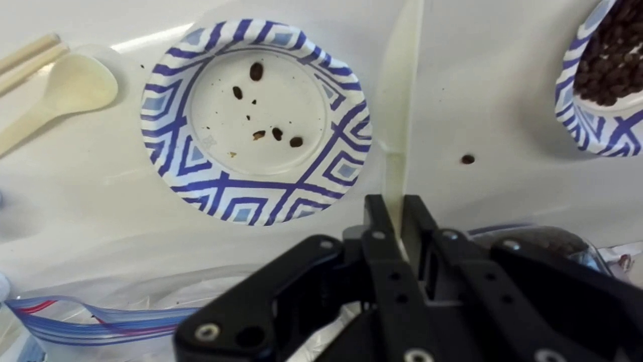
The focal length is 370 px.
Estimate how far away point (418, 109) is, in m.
0.283
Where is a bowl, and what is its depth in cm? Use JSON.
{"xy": [255, 122], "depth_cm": 27.6}
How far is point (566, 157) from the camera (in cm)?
31.9
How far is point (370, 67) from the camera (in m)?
0.260
